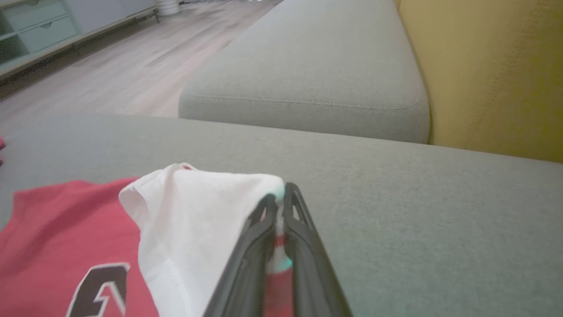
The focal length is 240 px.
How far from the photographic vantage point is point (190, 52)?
1.836 meters

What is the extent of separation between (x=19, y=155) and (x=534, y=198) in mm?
668

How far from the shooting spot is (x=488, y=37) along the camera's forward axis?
33.4 centimetres

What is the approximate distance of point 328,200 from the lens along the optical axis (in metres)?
0.229

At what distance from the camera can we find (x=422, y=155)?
283 mm

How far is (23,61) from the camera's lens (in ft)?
5.121

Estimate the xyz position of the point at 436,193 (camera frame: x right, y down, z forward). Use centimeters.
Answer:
(15.3, 3.5, 23.1)

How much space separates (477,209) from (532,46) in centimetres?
23.5

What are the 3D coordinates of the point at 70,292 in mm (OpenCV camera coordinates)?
(-156, 98, 158)

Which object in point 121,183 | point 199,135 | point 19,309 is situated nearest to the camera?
point 19,309

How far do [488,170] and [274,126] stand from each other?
1.148ft

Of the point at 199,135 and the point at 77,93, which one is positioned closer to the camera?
the point at 199,135

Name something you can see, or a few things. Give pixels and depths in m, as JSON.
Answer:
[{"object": "garment", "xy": [52, 230], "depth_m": 0.207}]

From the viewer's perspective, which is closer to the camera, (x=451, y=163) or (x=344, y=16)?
(x=451, y=163)

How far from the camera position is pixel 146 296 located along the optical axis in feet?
0.520

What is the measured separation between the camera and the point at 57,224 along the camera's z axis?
20.9 centimetres

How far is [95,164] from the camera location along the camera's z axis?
0.985ft

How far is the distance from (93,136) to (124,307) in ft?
1.028
